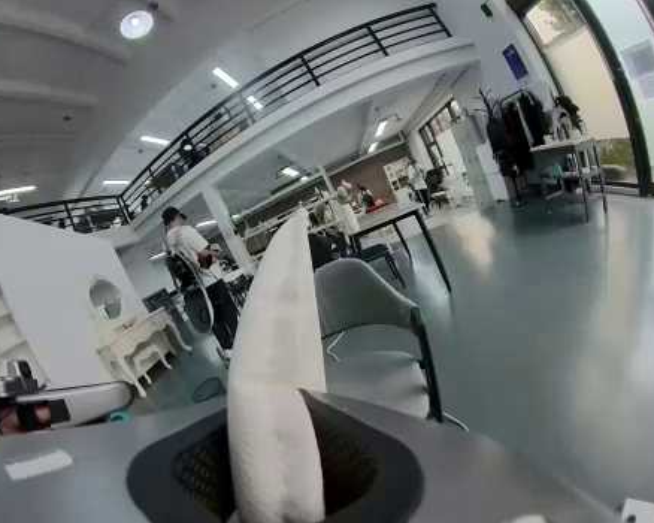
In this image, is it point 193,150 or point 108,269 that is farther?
point 193,150

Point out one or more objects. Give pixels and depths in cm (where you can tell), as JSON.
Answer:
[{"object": "cushion", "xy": [276, 351]}, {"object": "chair", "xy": [372, 314], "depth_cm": 83.5}]

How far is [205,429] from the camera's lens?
5.7 centimetres

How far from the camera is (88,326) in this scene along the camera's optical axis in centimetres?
174.8

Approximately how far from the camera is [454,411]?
84.4 cm

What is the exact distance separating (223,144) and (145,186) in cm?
242.7

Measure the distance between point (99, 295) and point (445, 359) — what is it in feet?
12.77

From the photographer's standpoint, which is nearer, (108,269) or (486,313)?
(486,313)

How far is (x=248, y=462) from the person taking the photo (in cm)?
5.7

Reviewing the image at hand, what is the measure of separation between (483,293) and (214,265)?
7.654 ft

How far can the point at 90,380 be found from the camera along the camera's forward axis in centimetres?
150.5

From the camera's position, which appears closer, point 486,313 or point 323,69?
point 486,313

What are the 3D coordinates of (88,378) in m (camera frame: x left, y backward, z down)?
(2.661, -1.495, 1.321)

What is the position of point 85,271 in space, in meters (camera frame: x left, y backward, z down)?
(3.118, -1.951, 0.065)

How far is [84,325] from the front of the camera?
1.70 meters

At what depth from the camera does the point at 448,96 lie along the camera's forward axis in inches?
168.38

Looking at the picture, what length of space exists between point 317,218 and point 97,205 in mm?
5109

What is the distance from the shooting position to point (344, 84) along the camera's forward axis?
3.07 meters
